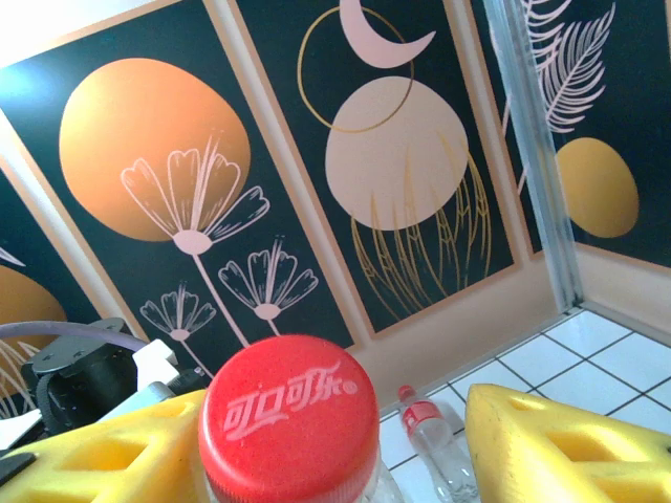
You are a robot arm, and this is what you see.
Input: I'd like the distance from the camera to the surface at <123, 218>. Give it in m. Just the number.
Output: 0.624
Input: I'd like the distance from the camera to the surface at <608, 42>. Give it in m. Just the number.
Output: 0.545
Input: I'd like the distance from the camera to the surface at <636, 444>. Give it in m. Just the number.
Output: 0.063
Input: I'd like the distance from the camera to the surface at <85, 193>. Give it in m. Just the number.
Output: 0.602
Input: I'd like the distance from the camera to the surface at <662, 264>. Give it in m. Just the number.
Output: 0.624
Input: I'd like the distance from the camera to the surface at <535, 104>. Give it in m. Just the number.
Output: 0.703
